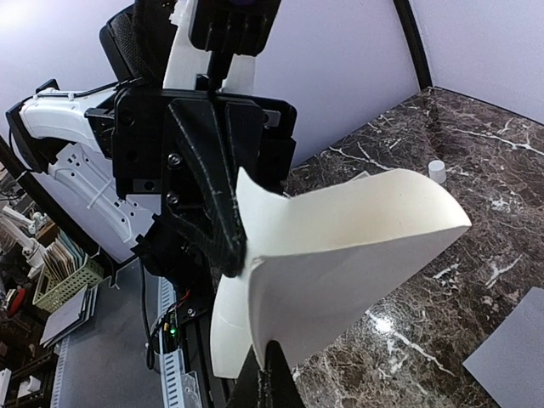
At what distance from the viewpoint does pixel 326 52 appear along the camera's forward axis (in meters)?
0.599

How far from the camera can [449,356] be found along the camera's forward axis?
245mm

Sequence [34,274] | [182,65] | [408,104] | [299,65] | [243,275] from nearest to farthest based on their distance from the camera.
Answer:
[243,275] < [182,65] < [299,65] < [408,104] < [34,274]

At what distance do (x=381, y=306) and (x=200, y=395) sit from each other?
0.278 m

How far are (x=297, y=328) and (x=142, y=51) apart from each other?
0.627 feet

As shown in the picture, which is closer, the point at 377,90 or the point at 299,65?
the point at 299,65

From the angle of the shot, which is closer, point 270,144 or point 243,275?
point 243,275

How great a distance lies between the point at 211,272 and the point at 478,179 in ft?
1.639

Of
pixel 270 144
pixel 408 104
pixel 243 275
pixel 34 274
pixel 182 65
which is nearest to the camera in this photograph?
pixel 243 275

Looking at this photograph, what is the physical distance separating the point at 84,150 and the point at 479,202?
0.620 metres

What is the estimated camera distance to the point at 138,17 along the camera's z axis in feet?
0.506

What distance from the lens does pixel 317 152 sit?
0.705 meters

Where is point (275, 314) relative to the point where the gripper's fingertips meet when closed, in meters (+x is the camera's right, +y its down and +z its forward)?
(0.003, -0.017, -0.004)

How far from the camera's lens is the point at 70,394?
1.432 ft

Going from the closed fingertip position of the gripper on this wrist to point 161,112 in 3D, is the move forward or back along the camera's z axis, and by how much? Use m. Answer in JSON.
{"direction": "forward", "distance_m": 0.036}

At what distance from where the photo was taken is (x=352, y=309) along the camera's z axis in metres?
0.103

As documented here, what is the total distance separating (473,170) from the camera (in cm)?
40.3

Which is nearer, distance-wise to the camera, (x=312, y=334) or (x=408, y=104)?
(x=312, y=334)

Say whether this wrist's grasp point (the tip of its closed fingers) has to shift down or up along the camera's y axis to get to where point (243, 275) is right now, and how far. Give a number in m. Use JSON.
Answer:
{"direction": "up", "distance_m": 0.029}

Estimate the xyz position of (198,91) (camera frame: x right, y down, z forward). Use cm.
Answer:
(-3.5, -6.0, 14.4)

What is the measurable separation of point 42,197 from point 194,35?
672mm

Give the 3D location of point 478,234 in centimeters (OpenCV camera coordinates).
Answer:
(29.7, 4.1, 32.7)

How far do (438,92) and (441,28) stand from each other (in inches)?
6.58

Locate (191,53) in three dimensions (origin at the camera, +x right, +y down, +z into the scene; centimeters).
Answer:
(-3.7, -7.7, 13.2)

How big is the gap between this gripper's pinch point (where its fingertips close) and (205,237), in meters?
0.048

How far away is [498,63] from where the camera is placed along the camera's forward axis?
426 mm

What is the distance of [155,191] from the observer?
0.530 feet
